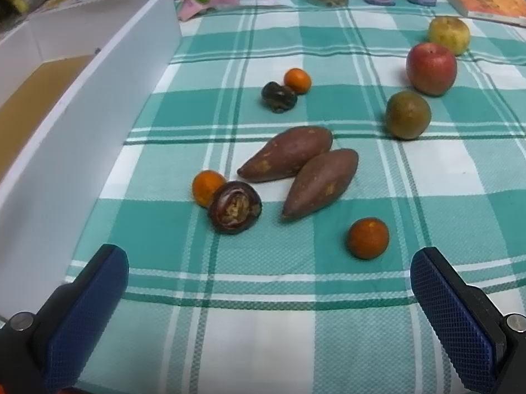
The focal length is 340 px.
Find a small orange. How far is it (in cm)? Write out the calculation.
Location: (208, 180)
Opposite edges: (195, 199), (216, 171)
Size in pixels = sqrt((216 - 195)**2 + (199 - 171)**2) = 35 px
True size ~ 3.1 cm
Depth = focal length * true size / size in pixels = 340 * 3.1 / 35 = 30.1 cm
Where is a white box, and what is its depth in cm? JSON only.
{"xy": [16, 253], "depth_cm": 19.1}
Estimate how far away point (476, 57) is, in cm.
45.7
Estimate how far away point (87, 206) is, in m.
0.294
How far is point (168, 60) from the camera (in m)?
0.490
